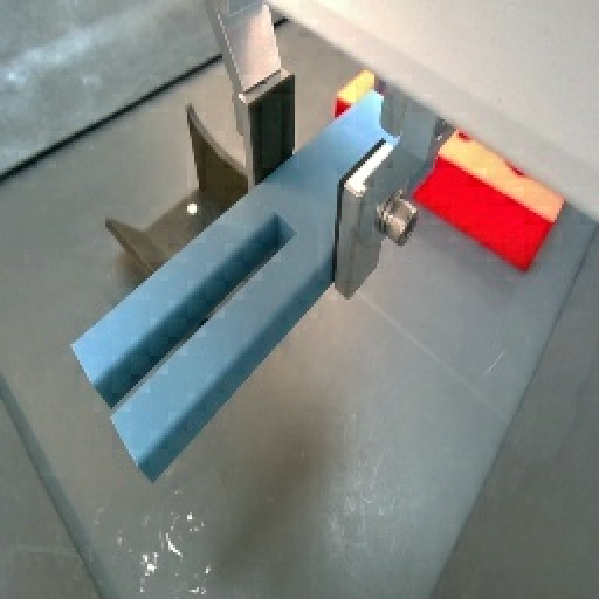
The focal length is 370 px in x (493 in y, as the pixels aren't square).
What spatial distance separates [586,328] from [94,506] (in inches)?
14.65

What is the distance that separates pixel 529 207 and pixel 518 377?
4.42 inches

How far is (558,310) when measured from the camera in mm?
322

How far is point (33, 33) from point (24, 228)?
18.4 centimetres

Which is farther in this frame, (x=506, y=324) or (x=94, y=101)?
(x=94, y=101)

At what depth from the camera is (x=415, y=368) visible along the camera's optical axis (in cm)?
29.2

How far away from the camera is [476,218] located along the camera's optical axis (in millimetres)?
351

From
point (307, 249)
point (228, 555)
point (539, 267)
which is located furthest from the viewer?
point (539, 267)

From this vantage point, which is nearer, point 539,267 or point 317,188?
point 317,188

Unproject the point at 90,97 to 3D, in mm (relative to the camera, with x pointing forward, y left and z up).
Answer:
(442, 248, 186)

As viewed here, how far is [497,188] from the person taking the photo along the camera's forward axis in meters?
0.324

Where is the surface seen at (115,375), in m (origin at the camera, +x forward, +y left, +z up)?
(0.114, 0.055, -0.018)

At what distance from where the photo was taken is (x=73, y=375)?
0.941ft

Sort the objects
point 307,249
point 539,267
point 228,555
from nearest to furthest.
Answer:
point 307,249
point 228,555
point 539,267

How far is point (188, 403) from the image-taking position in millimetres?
108

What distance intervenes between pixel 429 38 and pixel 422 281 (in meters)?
0.287

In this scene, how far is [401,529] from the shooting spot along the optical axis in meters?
0.235

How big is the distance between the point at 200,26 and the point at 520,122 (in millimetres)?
559

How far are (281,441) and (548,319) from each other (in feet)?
0.810

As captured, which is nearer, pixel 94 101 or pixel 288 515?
pixel 288 515

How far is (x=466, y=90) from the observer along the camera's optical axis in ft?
0.214

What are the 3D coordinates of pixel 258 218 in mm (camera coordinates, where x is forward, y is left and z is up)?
(139, 13, 23)

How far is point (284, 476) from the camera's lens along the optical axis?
9.90 inches
